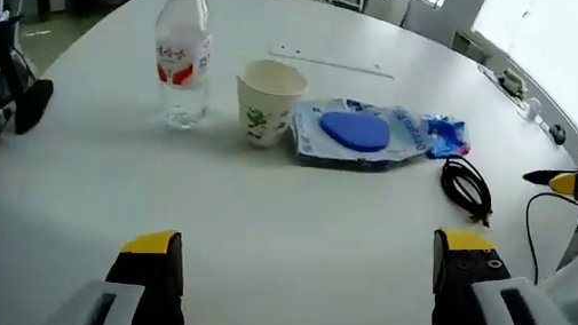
### Which way across the photo must the thin white strip be dragged so that it reaches the small blue packet? Answer right or left.
right

### Is the paper cup narrow enough to grasp if the fingers open to 4.6 centimetres?
no

### Moving the paper cup horizontally to reach the small blue packet: right or left?
right

### When the small blue packet is moved over to the paper cup, does it end up farther from the camera or closer to it?
closer

